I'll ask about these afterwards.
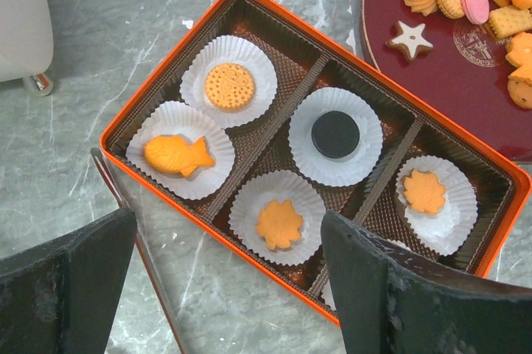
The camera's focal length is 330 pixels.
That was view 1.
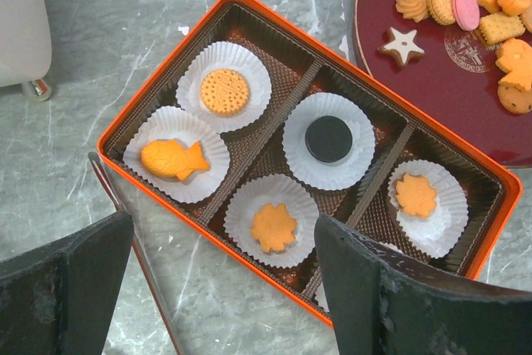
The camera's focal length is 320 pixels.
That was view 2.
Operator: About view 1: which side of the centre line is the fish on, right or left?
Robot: left
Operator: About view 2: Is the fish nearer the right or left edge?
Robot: left
